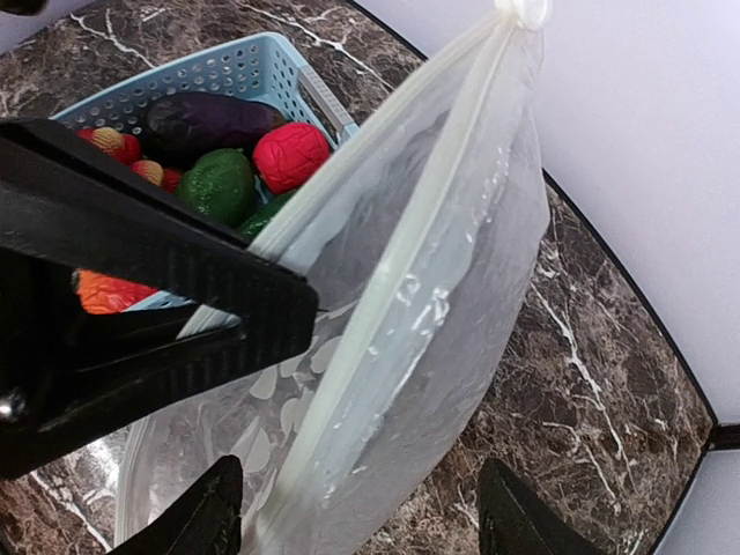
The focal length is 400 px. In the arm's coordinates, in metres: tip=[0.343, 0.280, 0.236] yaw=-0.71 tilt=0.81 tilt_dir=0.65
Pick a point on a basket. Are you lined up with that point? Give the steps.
Basket: pixel (260, 68)
Going straight down, the gripper lands at: (301, 435)
Error right in the image ~ -0.066 m
Error up in the image ~ 0.344 m
Image right, in the arm's axes = (cos(yaw), sin(yaw)) = (cos(-0.71), sin(-0.71)) = (0.758, -0.652)
Image up, in the arm's axes = (-sin(yaw), cos(yaw)) = (0.652, 0.758)
Move = error right * image right + error up * image up = -0.066 * (0.758, -0.652) + 0.344 * (0.652, 0.758) = (0.174, 0.304) m
Goal = tip + move = (0.343, 0.280) + (0.174, 0.304) = (0.517, 0.584) m
Distance to move = sqrt(0.174**2 + 0.304**2) = 0.350 m
Lined up (within 0.02 m)? 0.350 >= 0.02, so no
